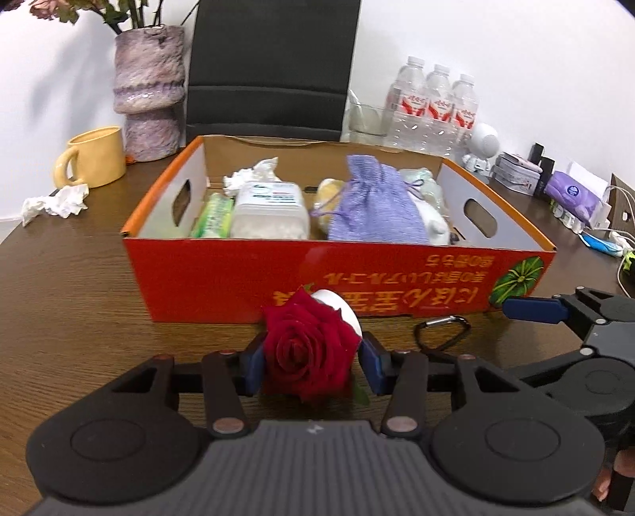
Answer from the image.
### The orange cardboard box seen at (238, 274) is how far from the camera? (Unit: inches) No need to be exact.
approximately 6 in

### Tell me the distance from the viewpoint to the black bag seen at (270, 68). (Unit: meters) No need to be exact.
approximately 0.37 m

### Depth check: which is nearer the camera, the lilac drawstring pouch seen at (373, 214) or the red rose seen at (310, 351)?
the red rose

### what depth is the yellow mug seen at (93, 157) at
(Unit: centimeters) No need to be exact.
approximately 32 cm

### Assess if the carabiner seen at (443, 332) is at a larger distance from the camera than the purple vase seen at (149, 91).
no

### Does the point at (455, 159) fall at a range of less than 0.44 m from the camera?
no

